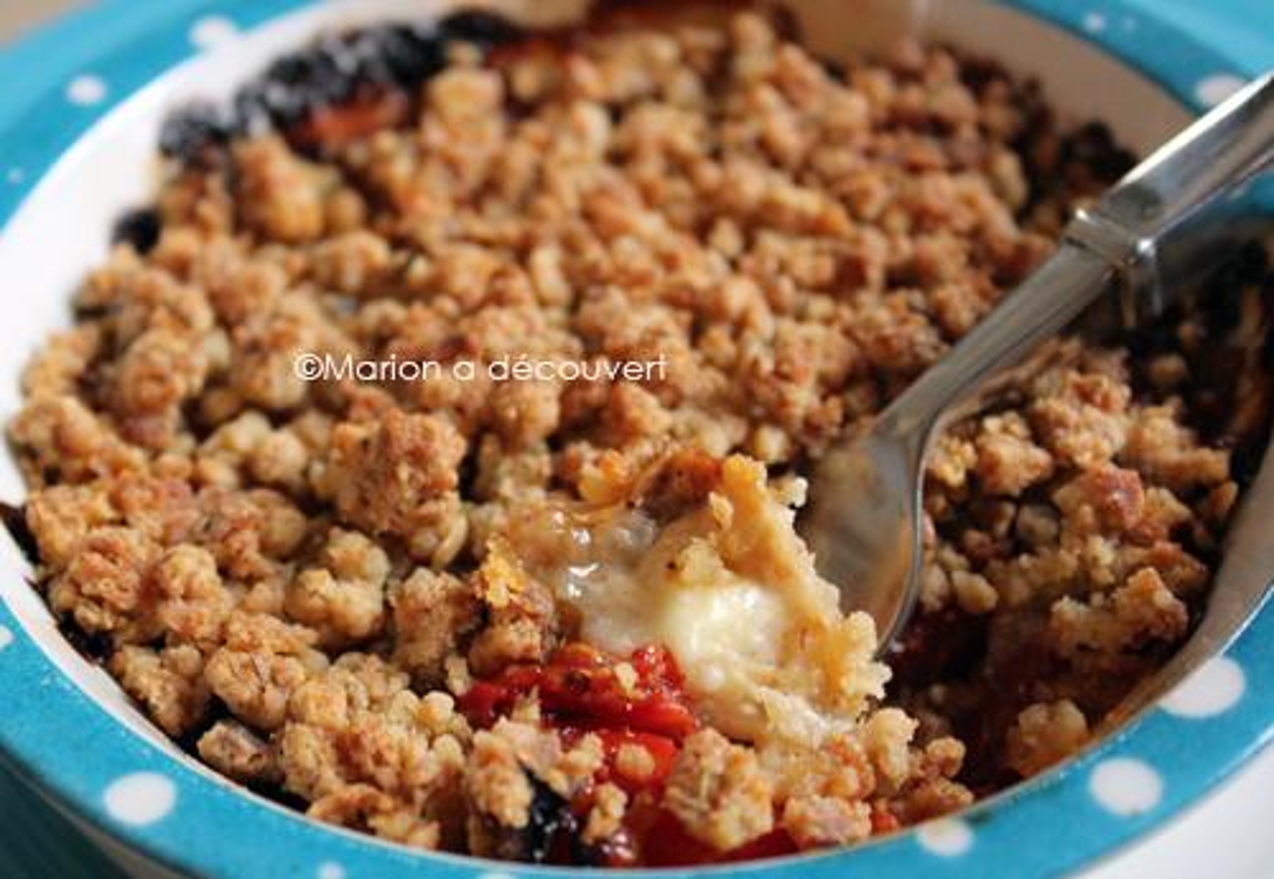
max dimension of the melted cheese seen at (724,610) (millimeters):
39
sensor-to-melted cheese seen at (724,610) distance (millimeters):
290
